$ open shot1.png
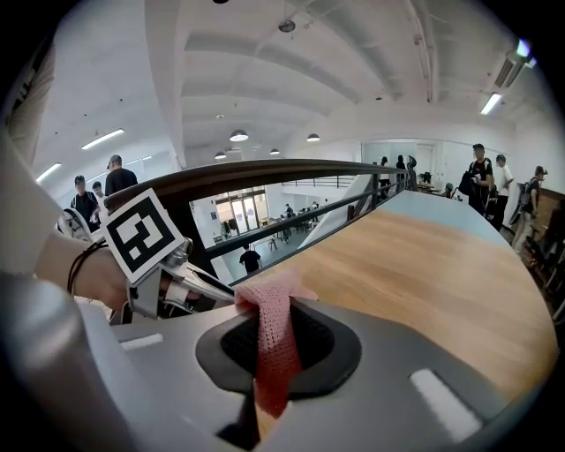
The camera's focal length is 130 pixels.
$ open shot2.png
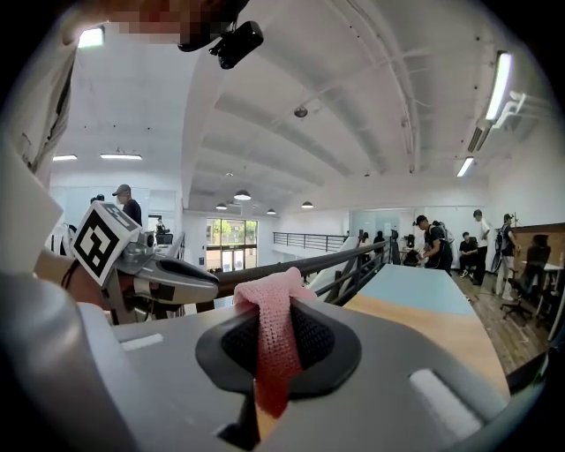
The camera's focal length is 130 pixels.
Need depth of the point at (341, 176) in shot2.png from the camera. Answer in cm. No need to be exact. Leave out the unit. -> 551
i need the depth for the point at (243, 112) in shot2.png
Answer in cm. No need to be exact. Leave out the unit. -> 234
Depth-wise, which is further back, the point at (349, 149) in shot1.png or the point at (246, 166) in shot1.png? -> point at (349, 149) in shot1.png
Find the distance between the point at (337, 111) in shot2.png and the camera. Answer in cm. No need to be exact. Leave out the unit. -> 208
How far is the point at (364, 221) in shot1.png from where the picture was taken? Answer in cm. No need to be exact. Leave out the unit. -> 54
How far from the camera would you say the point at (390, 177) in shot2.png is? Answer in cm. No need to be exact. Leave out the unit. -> 417
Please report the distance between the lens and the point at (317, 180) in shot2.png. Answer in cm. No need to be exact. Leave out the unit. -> 595
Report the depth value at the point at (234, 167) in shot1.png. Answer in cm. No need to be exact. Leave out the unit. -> 36
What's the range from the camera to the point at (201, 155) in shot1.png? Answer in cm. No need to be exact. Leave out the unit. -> 547
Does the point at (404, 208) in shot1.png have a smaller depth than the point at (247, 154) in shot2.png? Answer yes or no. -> yes
